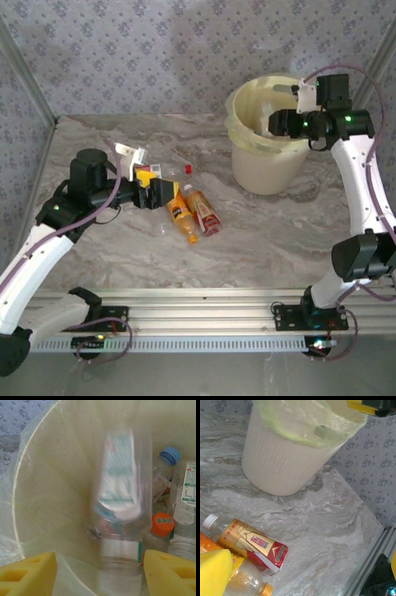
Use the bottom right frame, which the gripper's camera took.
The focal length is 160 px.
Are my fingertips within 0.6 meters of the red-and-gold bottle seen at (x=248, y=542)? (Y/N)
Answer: Y.
